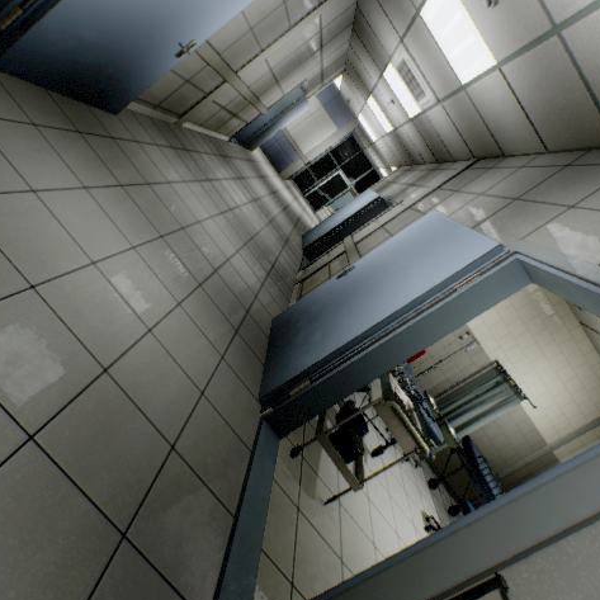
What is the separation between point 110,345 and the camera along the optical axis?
2.11m

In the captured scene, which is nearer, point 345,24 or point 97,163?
point 97,163

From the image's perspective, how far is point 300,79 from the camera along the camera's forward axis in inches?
317

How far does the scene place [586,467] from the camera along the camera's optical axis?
1204 mm

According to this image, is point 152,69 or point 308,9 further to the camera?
point 308,9

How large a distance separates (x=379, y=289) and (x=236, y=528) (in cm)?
190

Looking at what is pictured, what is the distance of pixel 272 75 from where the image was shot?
21.8 feet

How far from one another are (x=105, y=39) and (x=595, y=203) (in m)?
3.55

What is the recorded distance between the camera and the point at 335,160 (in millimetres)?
17069

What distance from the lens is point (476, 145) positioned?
5.35 meters

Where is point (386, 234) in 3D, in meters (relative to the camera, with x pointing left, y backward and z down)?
(-1.18, -5.42, -0.92)

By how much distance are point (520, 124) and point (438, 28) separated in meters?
1.43

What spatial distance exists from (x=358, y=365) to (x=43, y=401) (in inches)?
72.3

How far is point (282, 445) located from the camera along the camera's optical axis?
308cm

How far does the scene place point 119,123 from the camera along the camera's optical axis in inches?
154

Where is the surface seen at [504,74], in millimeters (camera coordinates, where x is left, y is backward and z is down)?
(-1963, -3640, -2175)

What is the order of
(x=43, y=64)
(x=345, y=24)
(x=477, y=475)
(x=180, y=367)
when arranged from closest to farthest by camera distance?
(x=180, y=367)
(x=43, y=64)
(x=477, y=475)
(x=345, y=24)

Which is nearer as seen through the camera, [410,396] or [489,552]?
[489,552]

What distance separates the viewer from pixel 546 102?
333 cm

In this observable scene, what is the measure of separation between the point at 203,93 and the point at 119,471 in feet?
16.8

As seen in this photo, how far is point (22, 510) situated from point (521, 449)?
755 centimetres

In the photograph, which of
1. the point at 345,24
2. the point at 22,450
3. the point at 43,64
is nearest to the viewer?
the point at 22,450

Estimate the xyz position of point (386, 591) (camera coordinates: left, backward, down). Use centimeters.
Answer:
(-27, -132, 88)
